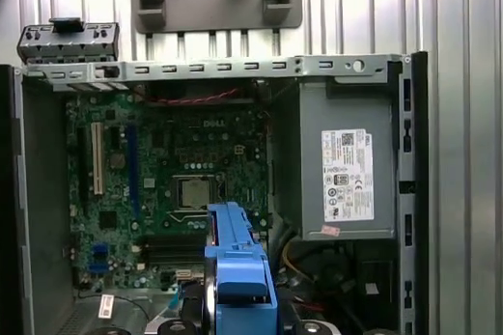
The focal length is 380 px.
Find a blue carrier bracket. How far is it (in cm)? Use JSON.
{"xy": [245, 303], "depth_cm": 13.3}
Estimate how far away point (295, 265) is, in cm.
47.7
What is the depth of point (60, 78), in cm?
30.8
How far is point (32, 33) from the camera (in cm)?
35.4
